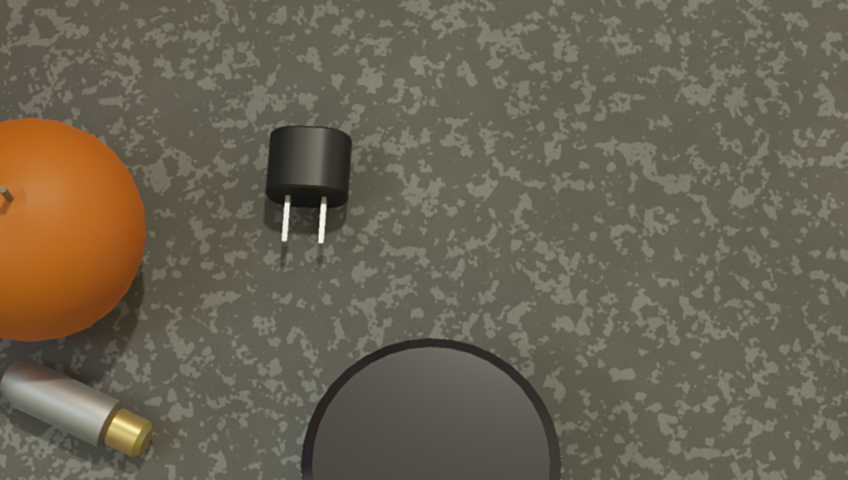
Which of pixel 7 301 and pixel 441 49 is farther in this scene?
pixel 441 49

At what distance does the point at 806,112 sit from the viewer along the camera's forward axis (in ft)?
2.189

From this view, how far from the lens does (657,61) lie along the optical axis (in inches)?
26.51

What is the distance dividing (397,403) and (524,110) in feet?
0.420

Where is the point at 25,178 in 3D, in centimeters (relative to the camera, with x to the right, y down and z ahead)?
(-12.8, -2.0, 59.1)

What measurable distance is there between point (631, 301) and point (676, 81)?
0.085 meters

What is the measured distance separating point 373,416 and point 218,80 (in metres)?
0.148

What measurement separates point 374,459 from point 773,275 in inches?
6.29

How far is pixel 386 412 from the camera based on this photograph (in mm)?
602

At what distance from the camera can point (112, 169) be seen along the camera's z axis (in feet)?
1.998

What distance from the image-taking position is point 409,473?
0.596m

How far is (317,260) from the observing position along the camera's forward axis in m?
0.653

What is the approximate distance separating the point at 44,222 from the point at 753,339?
0.806ft

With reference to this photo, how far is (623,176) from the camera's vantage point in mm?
661

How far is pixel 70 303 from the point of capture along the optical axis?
598 mm

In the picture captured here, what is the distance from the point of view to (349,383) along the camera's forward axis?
1.985ft

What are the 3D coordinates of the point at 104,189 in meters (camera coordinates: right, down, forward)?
(-0.104, -0.016, 0.601)

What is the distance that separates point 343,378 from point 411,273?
6.0 centimetres

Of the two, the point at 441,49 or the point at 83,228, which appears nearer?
the point at 83,228

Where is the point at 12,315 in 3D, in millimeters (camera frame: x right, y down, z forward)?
(-133, 24, 597)
